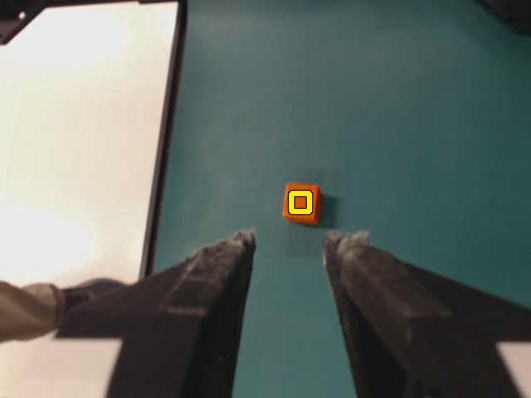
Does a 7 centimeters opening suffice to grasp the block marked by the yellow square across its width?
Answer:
Yes.
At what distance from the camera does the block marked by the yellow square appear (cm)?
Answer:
~39.9 centimeters.
